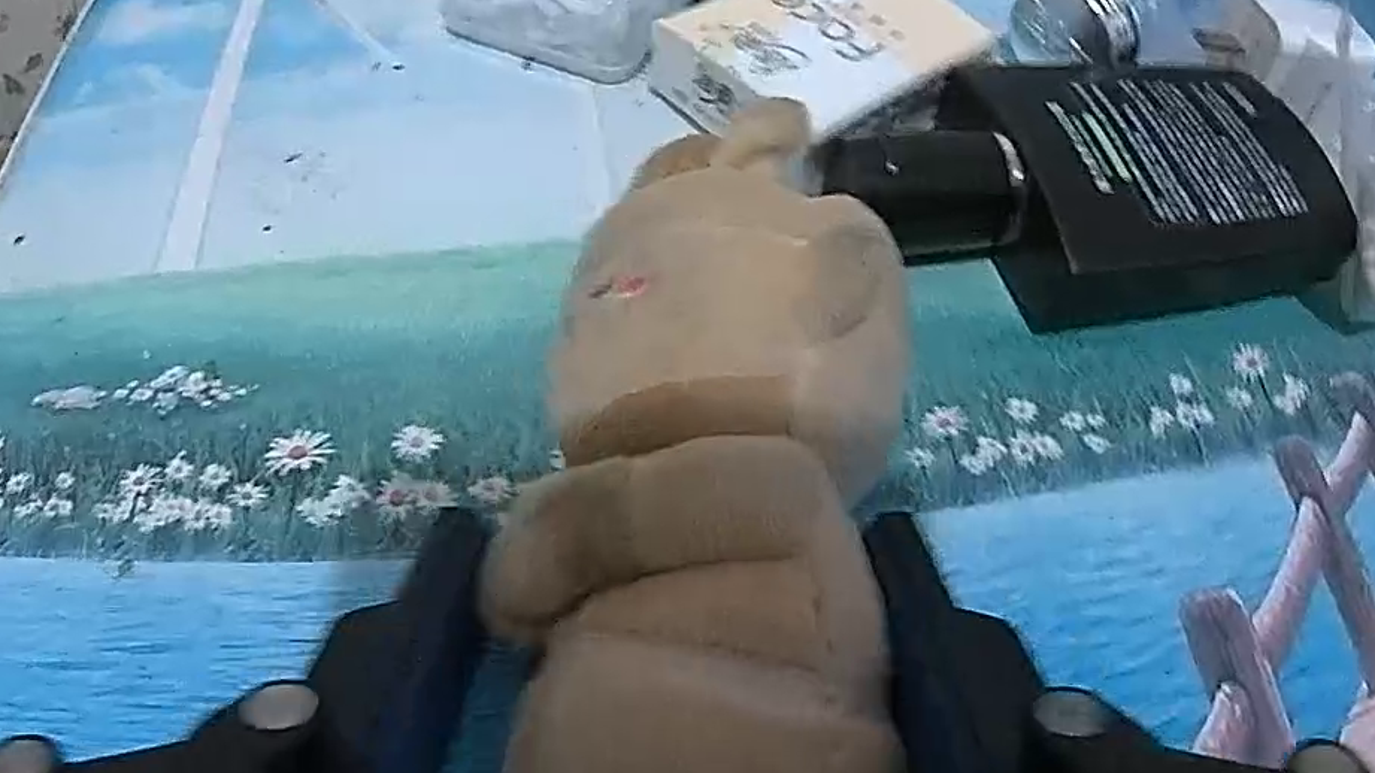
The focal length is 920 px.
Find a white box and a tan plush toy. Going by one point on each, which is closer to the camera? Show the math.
White box: pixel (841, 33), depth ≈ 18.3 cm
Tan plush toy: pixel (700, 760), depth ≈ 7.7 cm
Comparison: 7.7 < 18.3
Answer: tan plush toy
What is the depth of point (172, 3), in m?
0.223
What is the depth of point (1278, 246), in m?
0.156
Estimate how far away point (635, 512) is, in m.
0.093
